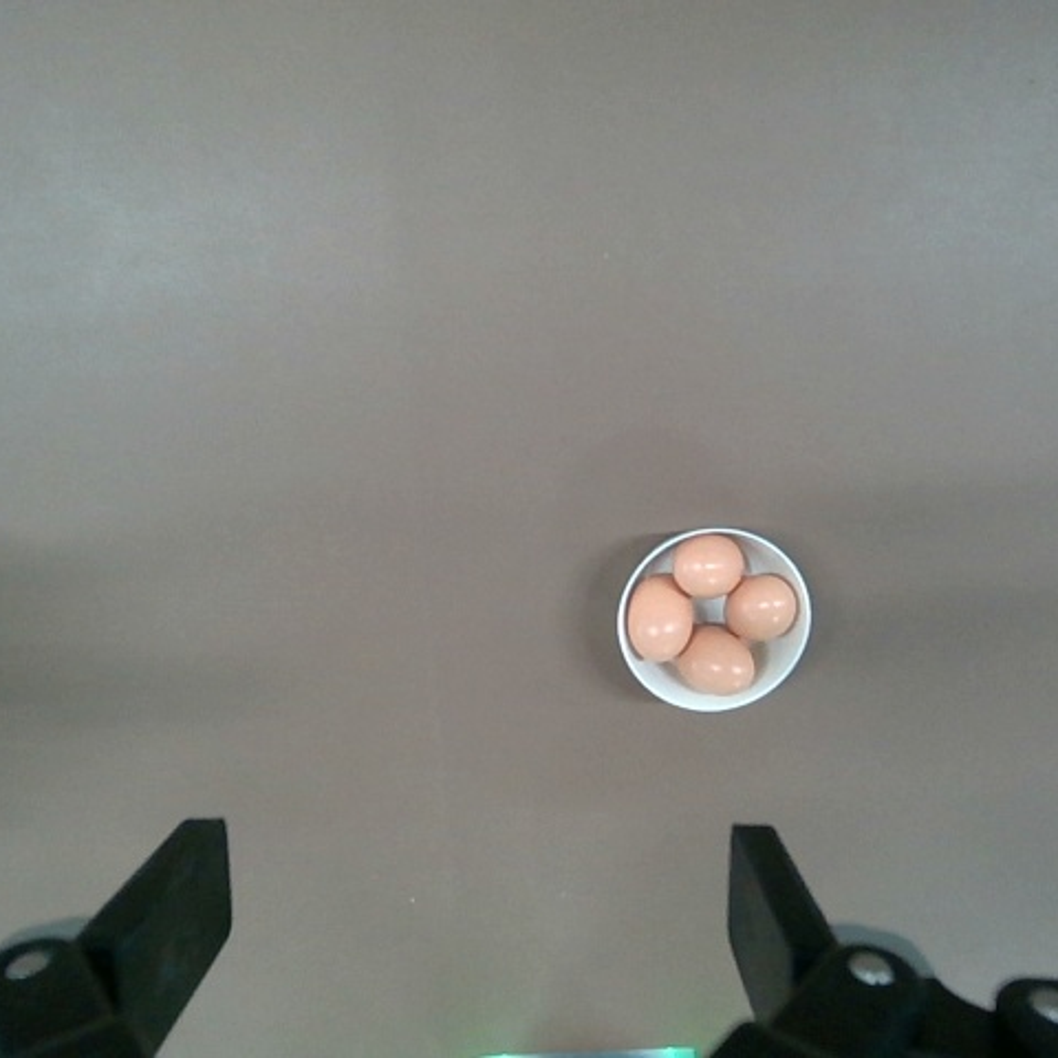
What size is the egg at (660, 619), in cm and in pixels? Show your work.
Actual size ≈ 5.1 cm
Opposite edges: (660, 576), (660, 660)
Size in pixels = 660 - 576 = 84 px
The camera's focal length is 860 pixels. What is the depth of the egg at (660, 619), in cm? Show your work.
Distance = focal length · actual size / size in pixels = 860 · 5.1 / 84 = 52.2 cm
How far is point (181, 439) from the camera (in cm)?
54.4
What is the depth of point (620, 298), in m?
0.523
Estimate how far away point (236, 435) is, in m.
0.543
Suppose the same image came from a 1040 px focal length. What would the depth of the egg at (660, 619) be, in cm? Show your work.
Distance = focal length · actual size / size in pixels = 1040 · 5.1 / 84 = 63.1 cm
